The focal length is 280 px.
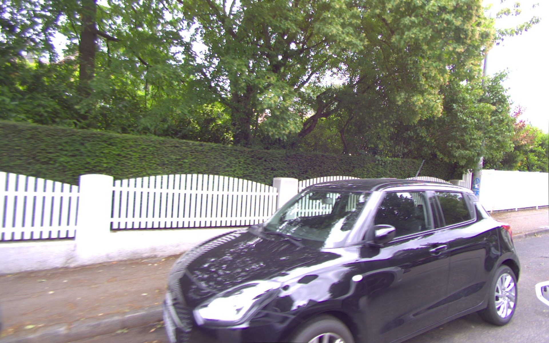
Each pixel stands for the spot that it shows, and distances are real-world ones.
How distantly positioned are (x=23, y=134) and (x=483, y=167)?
550 inches

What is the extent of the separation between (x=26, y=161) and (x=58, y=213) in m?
0.91

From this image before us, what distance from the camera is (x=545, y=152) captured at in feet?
45.8

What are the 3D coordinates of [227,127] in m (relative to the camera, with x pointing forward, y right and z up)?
(8.84, -1.55, 1.40)

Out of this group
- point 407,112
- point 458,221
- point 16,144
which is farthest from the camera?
point 407,112

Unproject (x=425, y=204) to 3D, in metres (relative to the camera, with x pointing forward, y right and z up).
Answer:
(2.72, 1.43, -0.28)

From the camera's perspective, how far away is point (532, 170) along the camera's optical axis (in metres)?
13.0

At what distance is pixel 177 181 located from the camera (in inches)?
212

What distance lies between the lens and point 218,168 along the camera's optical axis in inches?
231

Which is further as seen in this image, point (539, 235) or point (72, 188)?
point (539, 235)

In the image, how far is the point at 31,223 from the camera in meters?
4.04

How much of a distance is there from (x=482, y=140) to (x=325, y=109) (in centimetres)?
560

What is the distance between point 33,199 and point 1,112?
2.01m

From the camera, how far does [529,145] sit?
12.5 metres

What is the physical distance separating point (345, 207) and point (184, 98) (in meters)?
4.21

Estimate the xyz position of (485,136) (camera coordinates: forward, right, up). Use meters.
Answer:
(8.82, 6.55, 1.12)

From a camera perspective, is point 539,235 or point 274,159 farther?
point 539,235

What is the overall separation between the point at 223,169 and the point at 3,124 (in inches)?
136

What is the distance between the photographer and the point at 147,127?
5.93 metres

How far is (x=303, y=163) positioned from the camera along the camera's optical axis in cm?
697

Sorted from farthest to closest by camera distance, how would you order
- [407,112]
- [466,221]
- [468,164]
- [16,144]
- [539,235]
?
[468,164] > [539,235] > [407,112] > [16,144] > [466,221]

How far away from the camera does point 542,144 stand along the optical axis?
13.5m

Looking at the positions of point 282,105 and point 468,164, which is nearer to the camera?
point 282,105
